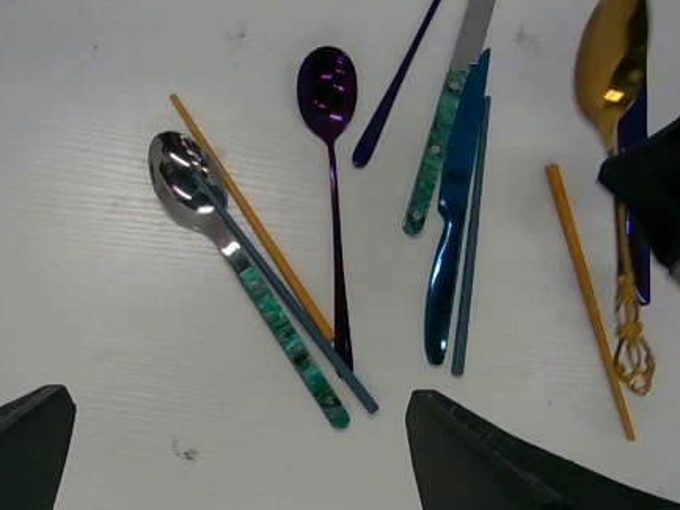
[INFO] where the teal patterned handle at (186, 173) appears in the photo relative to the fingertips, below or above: Above
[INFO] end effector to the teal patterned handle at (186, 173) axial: 8.8 inches
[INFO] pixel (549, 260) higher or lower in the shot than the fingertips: Higher
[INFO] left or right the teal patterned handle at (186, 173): Left
